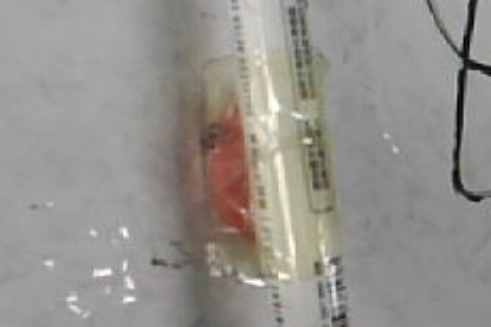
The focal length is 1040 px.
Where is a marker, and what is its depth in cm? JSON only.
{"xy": [296, 215], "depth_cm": 19.3}
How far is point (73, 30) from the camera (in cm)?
19.0
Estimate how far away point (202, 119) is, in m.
0.207
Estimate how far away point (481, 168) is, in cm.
27.7
